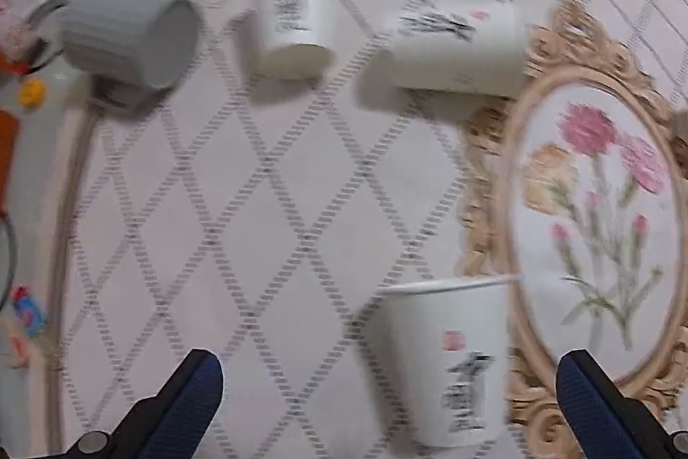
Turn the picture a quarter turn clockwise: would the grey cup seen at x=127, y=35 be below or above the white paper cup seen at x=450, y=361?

Above.

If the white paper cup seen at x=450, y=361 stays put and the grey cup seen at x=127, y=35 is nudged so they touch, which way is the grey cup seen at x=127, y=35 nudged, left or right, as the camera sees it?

Right.

